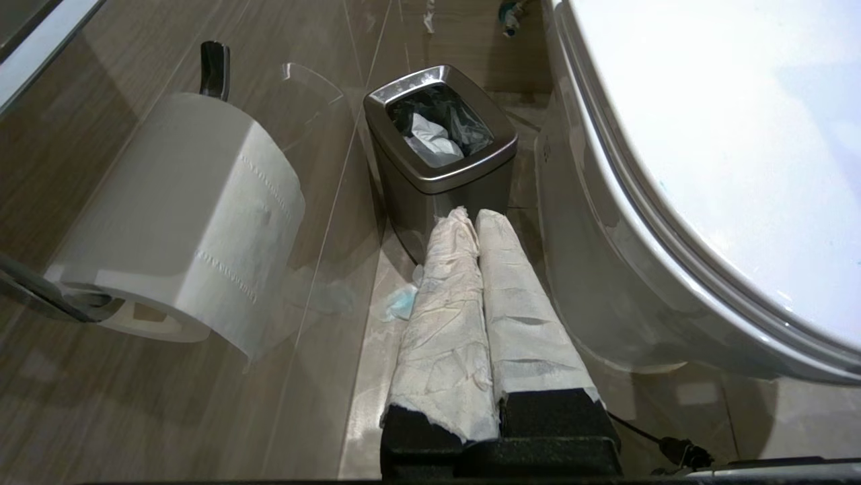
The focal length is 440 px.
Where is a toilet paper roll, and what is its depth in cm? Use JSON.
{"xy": [177, 244], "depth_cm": 16.2}
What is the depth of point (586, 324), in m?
0.580
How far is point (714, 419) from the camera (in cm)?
61.3
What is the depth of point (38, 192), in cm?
18.4
